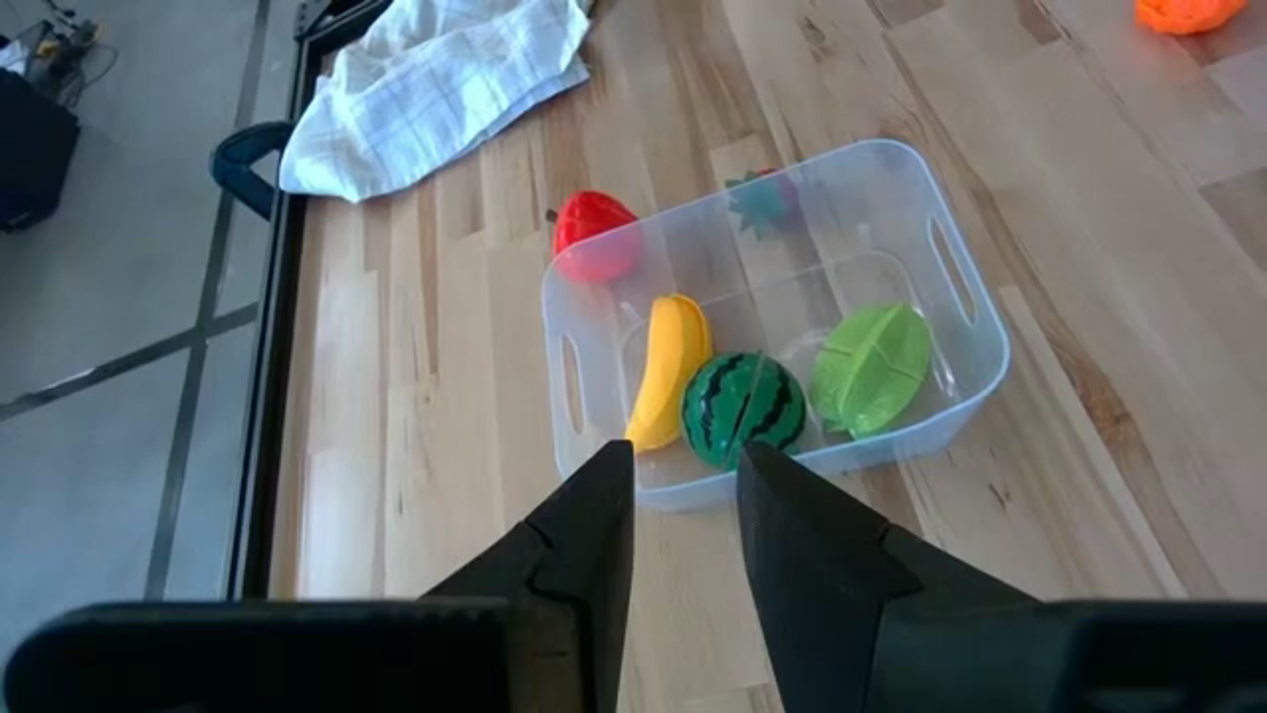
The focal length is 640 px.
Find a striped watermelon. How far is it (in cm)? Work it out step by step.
Location: (741, 397)
Endpoints: (683, 427), (799, 385)
Size in the image = sqrt((799 - 683)^2 + (427 - 385)^2) = 123 px
Actual size ≈ 6.1 cm
Depth = focal length * actual size / size in the image = 640 * 6.1 / 123 = 31.7 cm
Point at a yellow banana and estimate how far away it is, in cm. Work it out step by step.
Location: (680, 339)
Endpoints: (657, 446), (688, 299)
Size in the image = sqrt((688 - 657)^2 + (446 - 299)^2) = 150 px
Actual size ≈ 8.3 cm
Depth = focal length * actual size / size in the image = 640 * 8.3 / 150 = 35.4 cm
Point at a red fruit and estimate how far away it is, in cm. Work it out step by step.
Location: (590, 214)
Endpoints: (595, 193), (595, 280)
Size in the image = 280 - 193 = 87 px
Actual size ≈ 5.4 cm
Depth = focal length * actual size / size in the image = 640 * 5.4 / 87 = 39.7 cm
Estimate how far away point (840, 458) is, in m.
0.304
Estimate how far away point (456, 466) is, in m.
0.412
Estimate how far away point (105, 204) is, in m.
2.631
